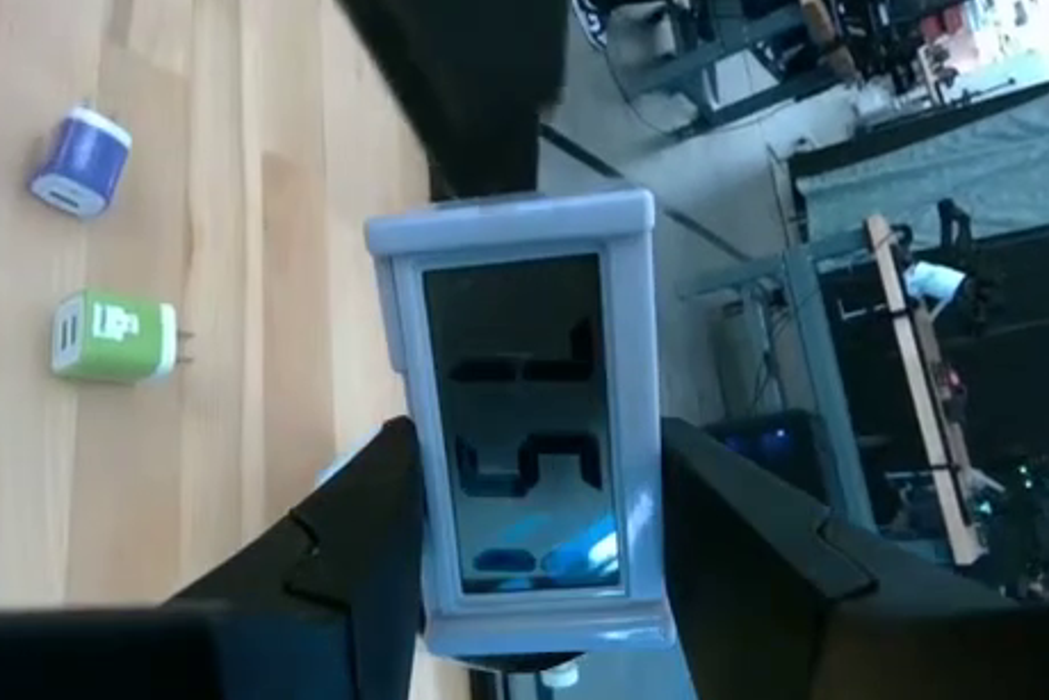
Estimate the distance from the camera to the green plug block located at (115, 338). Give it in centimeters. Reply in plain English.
The z-distance from the camera to the green plug block located at (115, 338) is 30 centimetres.

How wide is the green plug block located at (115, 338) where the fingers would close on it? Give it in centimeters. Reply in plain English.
The real-world width of the green plug block located at (115, 338) is close to 5 centimetres.

